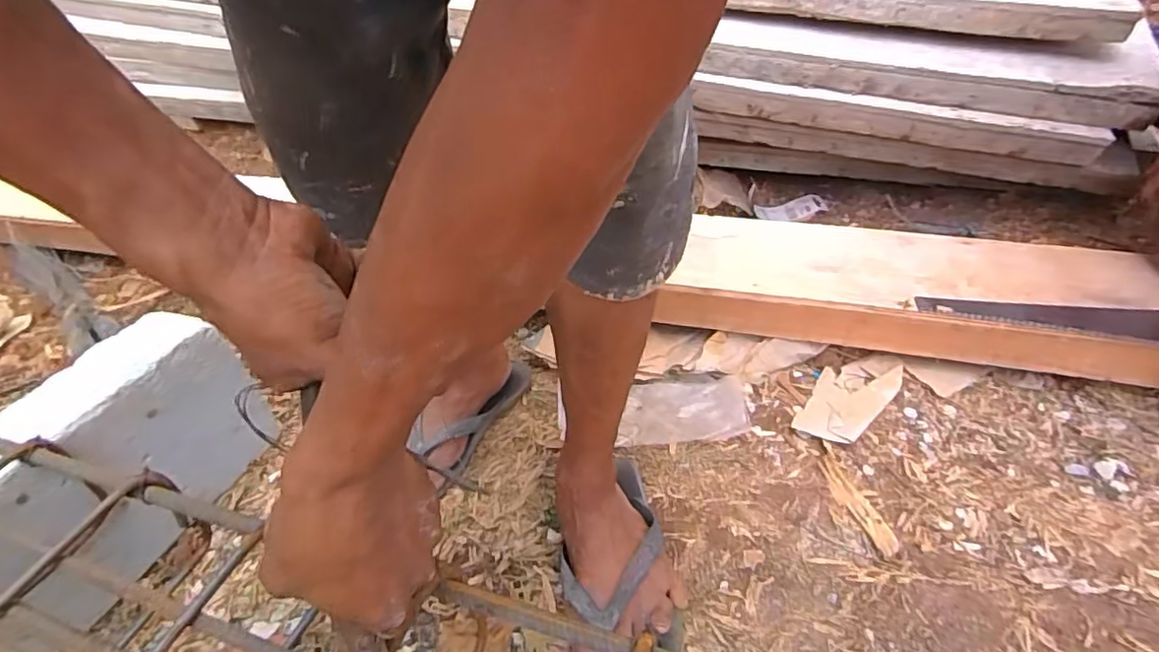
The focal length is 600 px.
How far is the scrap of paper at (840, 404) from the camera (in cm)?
73.6
